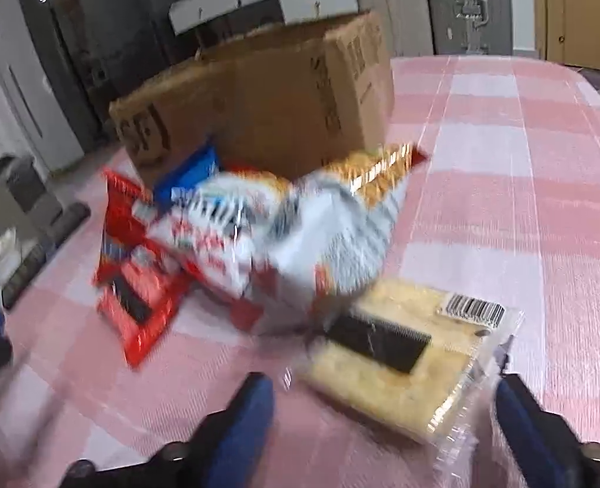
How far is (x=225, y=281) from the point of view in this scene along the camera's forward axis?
0.565ft

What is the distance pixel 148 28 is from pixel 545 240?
2.221 m

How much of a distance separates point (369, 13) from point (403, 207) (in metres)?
0.176

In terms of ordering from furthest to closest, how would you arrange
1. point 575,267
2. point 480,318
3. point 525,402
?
point 575,267 → point 480,318 → point 525,402

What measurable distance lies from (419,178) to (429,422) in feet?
0.565

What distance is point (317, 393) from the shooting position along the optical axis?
0.145m

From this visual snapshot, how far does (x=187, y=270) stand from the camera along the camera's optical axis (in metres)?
0.191

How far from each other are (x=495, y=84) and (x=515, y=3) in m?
1.811

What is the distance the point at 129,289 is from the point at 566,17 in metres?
2.267

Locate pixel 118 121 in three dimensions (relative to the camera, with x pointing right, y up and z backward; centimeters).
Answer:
(-15.1, 10.0, -25.6)

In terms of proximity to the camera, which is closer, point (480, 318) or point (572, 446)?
point (572, 446)

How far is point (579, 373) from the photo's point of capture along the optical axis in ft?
0.349

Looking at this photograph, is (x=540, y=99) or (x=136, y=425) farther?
(x=540, y=99)

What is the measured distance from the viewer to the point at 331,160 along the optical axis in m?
0.224

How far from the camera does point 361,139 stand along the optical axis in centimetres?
21.2

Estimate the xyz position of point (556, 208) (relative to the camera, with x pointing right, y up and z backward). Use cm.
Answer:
(14.8, 2.6, -17.4)

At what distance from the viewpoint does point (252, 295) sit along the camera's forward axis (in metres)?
0.160

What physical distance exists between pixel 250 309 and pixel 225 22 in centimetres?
218.3

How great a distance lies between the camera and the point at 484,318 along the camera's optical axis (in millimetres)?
115

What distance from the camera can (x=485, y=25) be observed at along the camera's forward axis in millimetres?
1186

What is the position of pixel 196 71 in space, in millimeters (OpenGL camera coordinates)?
(-72, 111, -210)

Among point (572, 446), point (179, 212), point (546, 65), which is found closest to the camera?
point (572, 446)

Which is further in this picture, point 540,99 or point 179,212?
point 540,99
